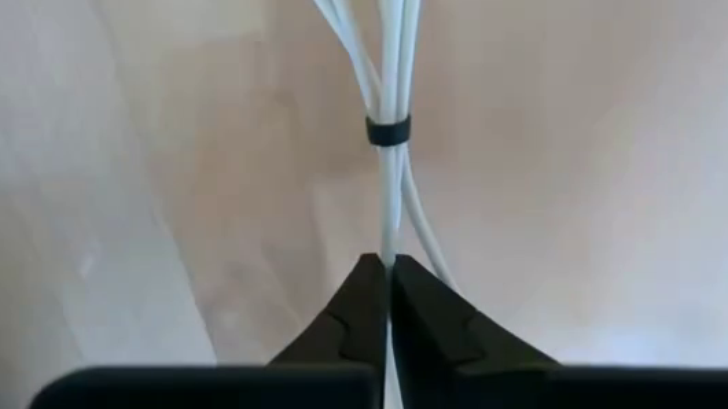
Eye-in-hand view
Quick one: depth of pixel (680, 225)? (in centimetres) approx. 15.8 cm
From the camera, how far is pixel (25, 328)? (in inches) approx. 5.8 in
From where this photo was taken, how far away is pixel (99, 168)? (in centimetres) approx. 13.2 cm
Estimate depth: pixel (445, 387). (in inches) approx. 2.6 in
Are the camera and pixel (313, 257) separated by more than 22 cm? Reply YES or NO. NO
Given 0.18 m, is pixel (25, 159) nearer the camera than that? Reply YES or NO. YES
